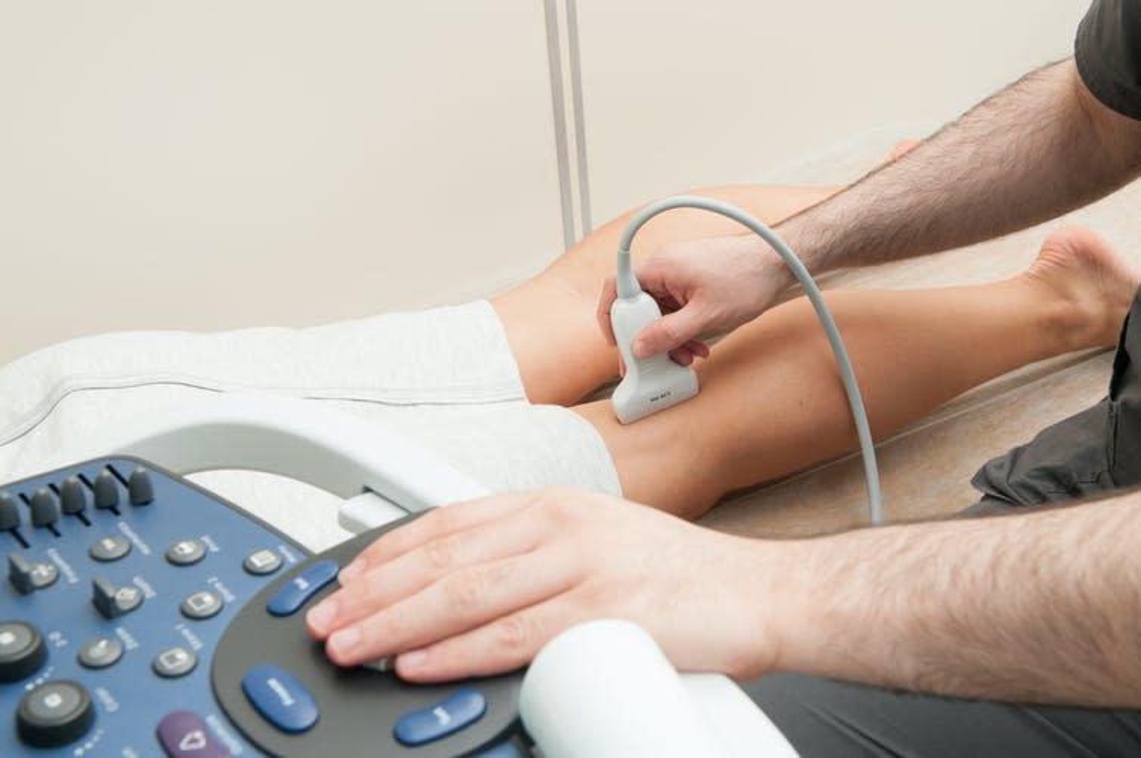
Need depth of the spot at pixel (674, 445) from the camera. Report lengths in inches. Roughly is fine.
Its depth is about 54 inches.
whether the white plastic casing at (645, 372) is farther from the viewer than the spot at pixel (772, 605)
Yes.
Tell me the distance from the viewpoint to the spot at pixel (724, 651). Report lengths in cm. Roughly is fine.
Roughly 87 centimeters.
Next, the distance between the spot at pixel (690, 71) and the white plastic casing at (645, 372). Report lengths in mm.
My estimate is 660 millimeters.
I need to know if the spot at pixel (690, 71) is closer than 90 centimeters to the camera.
No.
